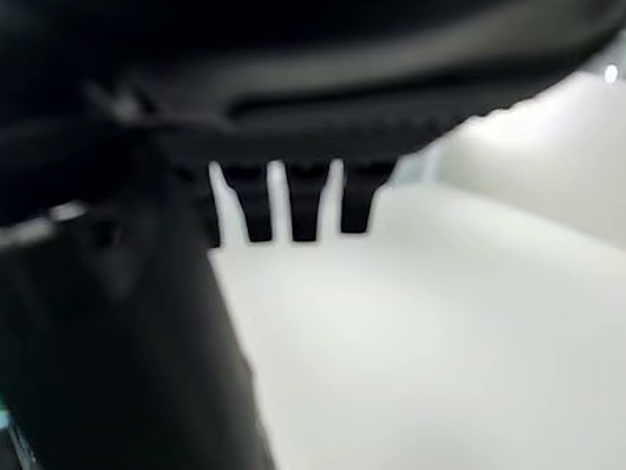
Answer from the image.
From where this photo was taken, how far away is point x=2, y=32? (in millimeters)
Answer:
47
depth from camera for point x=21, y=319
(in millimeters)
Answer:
60
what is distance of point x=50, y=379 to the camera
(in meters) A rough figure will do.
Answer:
0.06
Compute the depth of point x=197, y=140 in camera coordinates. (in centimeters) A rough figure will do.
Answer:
7
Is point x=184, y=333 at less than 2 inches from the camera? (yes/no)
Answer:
No
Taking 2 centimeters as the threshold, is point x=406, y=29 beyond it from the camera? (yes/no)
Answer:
Yes
